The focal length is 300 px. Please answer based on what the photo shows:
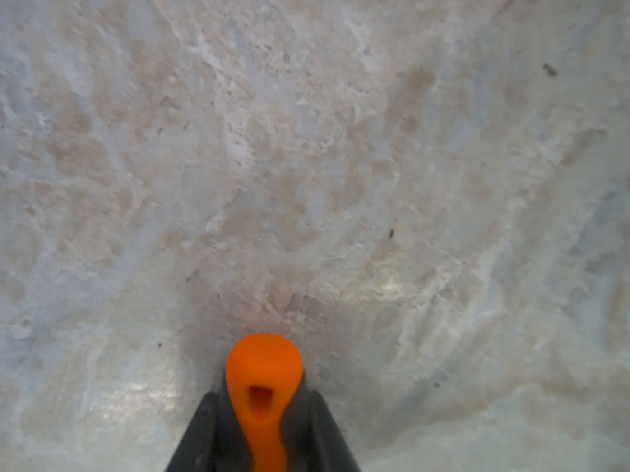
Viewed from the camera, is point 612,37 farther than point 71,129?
Yes

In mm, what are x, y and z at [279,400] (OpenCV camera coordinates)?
(-9, 38, 75)

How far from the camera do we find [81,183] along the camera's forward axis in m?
0.079

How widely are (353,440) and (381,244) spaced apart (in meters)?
0.061

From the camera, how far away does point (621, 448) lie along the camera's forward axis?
0.117 m

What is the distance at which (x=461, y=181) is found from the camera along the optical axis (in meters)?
0.098

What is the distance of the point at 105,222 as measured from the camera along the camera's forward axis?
0.081m

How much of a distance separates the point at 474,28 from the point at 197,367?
123 mm

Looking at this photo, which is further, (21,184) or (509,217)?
(509,217)

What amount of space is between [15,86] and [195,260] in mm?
69

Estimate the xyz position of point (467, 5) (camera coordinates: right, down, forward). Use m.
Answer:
(0.041, -0.060, 0.092)

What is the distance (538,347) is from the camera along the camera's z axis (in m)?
0.108

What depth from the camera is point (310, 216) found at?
3.59 inches

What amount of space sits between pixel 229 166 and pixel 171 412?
0.075 m

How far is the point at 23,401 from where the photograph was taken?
0.272 ft

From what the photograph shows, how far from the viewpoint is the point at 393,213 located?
95 millimetres

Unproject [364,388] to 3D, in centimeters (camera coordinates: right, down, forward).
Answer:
(1.5, 4.6, 10.1)

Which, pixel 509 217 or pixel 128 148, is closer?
pixel 128 148

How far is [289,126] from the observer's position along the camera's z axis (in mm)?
87

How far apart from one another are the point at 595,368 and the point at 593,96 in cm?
7.7
